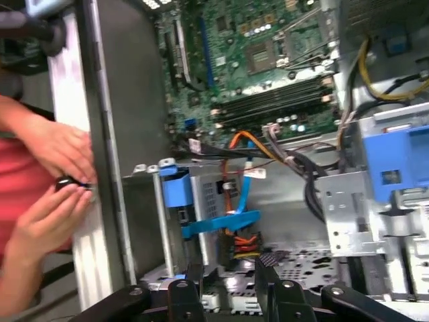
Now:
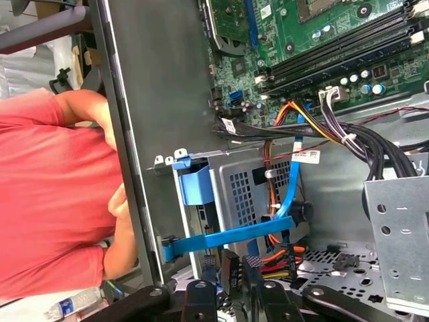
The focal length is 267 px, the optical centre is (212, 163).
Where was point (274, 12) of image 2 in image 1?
[227, 63]
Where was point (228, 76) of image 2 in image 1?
[183, 106]
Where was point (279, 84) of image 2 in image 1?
[230, 117]
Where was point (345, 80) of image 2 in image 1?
[280, 119]
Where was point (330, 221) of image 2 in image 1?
[264, 227]
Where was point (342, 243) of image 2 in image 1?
[274, 245]
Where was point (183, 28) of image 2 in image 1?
[147, 59]
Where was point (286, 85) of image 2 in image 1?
[237, 119]
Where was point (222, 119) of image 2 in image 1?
[189, 140]
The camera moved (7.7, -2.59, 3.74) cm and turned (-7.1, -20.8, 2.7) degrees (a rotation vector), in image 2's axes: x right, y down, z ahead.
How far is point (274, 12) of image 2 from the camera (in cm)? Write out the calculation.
Match in image 1: (227, 63)
Lens distortion: small
With the camera's turn undone = (227, 63) rotated by (7.1, 20.8, -2.7) degrees = (329, 8)
Shift in x = 329 - 274 = 55 px
Pixels from centre = 329 - 212 = 117 px
Depth = (focal length * move right - pixels from centre * move ahead) / shift = (267 * 7.7 - 117 * 3.74) / 55 = (2055.9 - 437.58) / 55 = 1618.32 / 55 = 29.4 cm
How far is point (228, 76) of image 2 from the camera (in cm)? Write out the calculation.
Match in image 1: (183, 106)
Lens distortion: small
With the camera's turn undone = (183, 106) rotated by (7.1, 20.8, -2.7) degrees = (279, 67)
Shift in x = 279 - 228 = 51 px
Pixels from centre = 279 - 212 = 67 px
Depth = (focal length * move right - pixels from centre * move ahead) / shift = (267 * 7.7 - 67 * 3.74) / 51 = (2055.9 - 250.58) / 51 = 1805.32 / 51 = 35.4 cm
